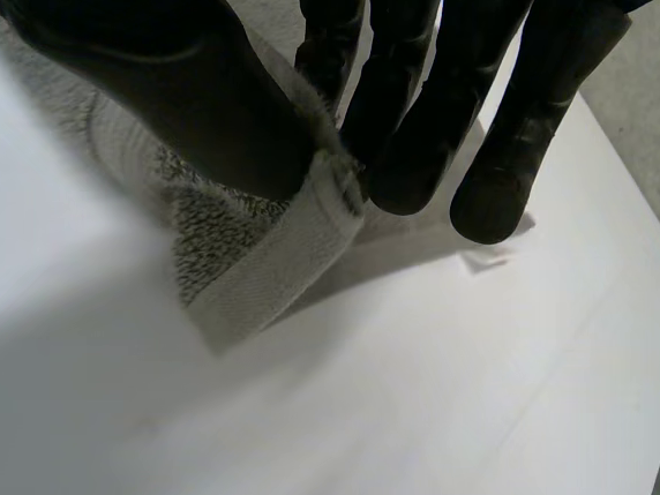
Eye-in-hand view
Query: Distance between the surface at (214, 323) and the surface at (307, 369) please
Use centimetres.
Result: The vector from the surface at (214, 323) to the surface at (307, 369) has a length of 4.8 cm.
Query: Distance between the surface at (256, 417) and the surface at (541, 182) please
Use centimetres.
Result: The vector from the surface at (256, 417) to the surface at (541, 182) has a length of 34.6 cm.
Query: Distance between the surface at (577, 113) and the surface at (113, 353) please
Use centimetres.
Result: The vector from the surface at (577, 113) to the surface at (113, 353) has a length of 59.6 cm.
Query: What's the camera's distance to the surface at (541, 182), in centimetres?
Result: The range from the camera to the surface at (541, 182) is 41.4 cm.
Query: Find the distance between the surface at (256, 417) and the camera. Use centimetres.
Result: The camera is separated from the surface at (256, 417) by 18.6 cm.
